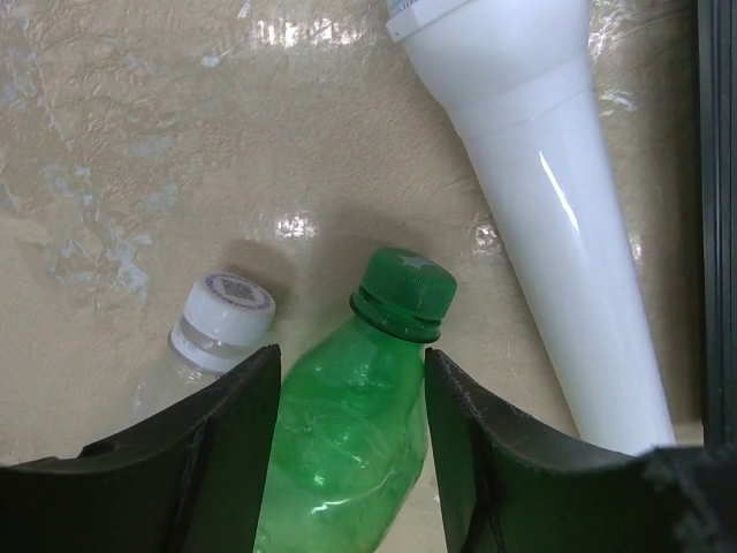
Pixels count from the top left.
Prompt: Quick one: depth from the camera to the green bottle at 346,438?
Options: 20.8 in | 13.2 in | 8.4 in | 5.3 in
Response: 5.3 in

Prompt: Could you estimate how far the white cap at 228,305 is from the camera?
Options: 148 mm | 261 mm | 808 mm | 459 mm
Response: 148 mm

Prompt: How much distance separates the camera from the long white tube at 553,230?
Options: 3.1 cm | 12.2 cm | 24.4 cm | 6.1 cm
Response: 12.2 cm

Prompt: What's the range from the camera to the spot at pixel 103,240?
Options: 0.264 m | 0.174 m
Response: 0.174 m

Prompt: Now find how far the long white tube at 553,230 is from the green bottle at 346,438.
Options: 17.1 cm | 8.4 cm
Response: 8.4 cm

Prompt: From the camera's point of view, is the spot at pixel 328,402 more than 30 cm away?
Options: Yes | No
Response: No

